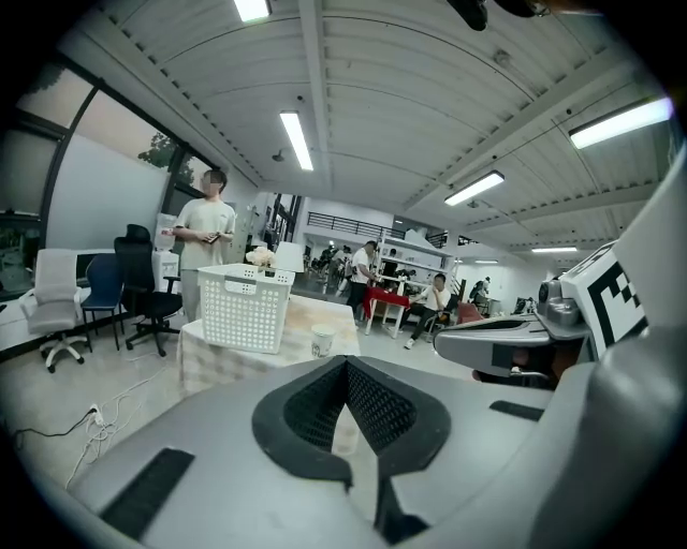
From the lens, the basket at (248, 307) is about 374 millimeters away.
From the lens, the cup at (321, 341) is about 436 millimeters away.
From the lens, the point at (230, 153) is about 2209 millimeters away.
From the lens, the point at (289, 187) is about 3668 millimeters away.
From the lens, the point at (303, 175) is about 3213 millimeters away.
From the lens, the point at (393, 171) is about 2498 millimeters away.
